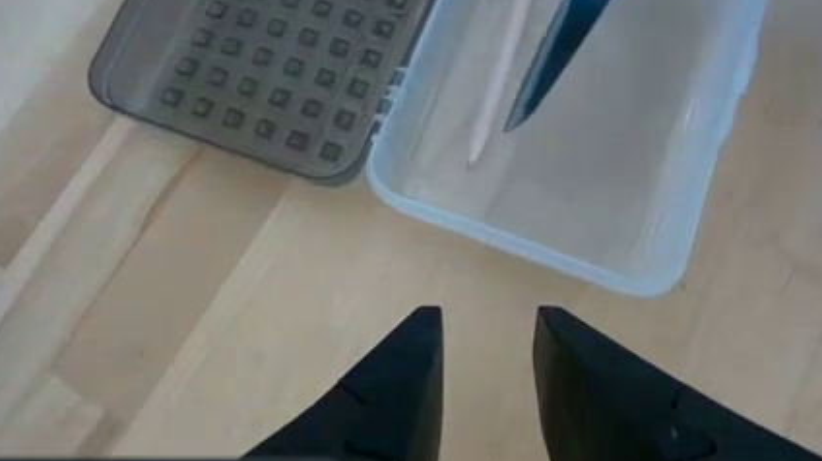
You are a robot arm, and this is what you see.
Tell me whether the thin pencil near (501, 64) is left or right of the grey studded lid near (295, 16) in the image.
right
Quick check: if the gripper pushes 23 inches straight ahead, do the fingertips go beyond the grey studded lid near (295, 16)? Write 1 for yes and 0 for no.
1
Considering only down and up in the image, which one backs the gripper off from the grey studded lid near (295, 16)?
down
